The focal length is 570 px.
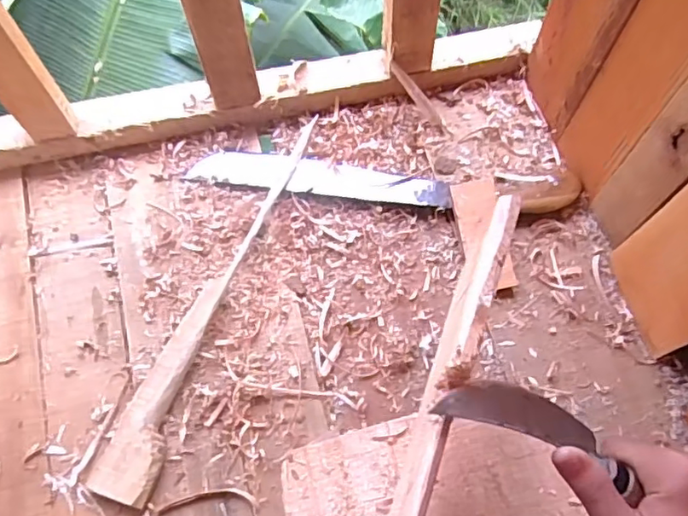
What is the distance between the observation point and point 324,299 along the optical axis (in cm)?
60.3

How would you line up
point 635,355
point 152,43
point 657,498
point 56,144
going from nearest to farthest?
point 657,498 < point 635,355 < point 56,144 < point 152,43

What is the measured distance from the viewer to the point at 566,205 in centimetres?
62.3

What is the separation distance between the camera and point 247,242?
620 millimetres

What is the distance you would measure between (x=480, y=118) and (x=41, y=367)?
551 mm

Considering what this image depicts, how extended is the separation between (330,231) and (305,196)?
0.165 ft

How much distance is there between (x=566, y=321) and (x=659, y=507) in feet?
1.06

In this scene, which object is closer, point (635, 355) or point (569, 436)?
point (569, 436)

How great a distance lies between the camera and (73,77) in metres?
1.27

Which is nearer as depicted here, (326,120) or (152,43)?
(326,120)

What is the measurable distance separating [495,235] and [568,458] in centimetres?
11.9

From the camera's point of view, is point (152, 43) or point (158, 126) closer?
point (158, 126)

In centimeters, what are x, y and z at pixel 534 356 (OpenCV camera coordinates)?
(19.3, 9.9, 57.3)

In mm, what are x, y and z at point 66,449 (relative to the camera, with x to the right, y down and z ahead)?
(-261, 181, 546)

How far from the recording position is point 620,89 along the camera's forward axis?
0.53 m

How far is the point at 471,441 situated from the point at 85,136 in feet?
1.68

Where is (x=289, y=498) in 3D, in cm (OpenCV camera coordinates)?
(-3.8, 16.8, 39.9)

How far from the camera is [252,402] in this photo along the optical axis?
0.56 m

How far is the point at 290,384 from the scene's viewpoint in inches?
22.17

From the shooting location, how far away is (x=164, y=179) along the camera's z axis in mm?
659

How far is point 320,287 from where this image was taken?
60.8cm

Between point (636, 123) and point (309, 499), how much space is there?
432 millimetres

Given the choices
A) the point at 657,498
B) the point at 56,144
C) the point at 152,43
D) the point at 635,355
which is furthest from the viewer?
the point at 152,43
